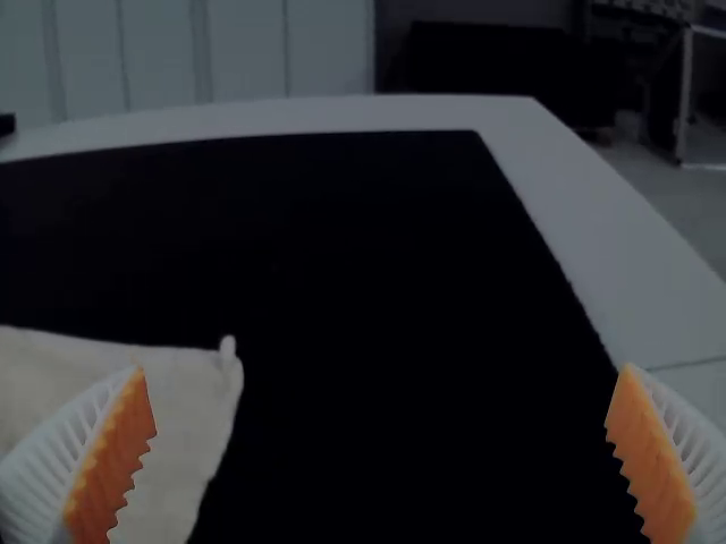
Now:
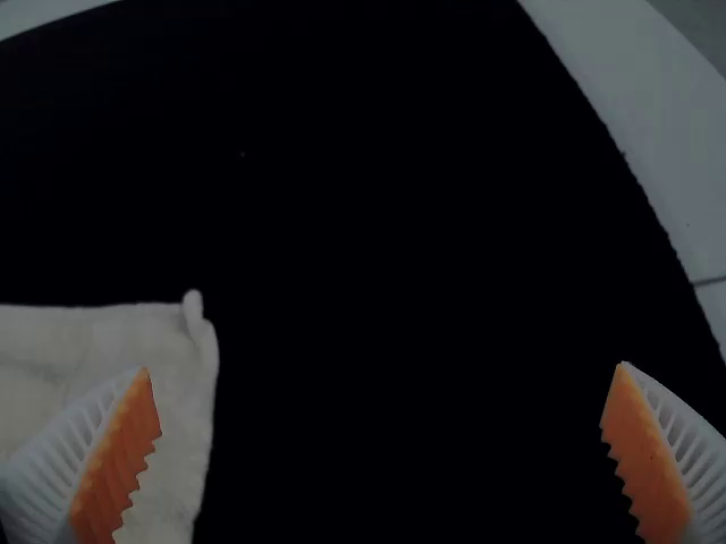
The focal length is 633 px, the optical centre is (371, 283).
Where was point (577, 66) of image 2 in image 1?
[548, 226]
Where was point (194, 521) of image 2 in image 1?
[206, 482]
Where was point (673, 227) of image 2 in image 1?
[608, 335]
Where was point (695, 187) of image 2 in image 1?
[633, 309]
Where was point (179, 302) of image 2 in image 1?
[217, 348]
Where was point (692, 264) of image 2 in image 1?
[621, 359]
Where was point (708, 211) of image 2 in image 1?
[641, 325]
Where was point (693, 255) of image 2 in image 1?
[623, 353]
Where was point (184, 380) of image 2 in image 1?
[213, 394]
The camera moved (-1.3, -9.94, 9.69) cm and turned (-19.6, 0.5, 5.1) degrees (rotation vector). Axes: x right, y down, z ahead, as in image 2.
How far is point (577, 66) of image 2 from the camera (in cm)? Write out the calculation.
Same point in image 1: (548, 226)
Lens distortion: too large to triangulate
Depth by eye ≈ 48.3 cm
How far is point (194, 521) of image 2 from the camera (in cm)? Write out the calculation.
Same point in image 1: (206, 482)
Lens distortion: too large to triangulate
Depth by eye ≈ 24.5 cm
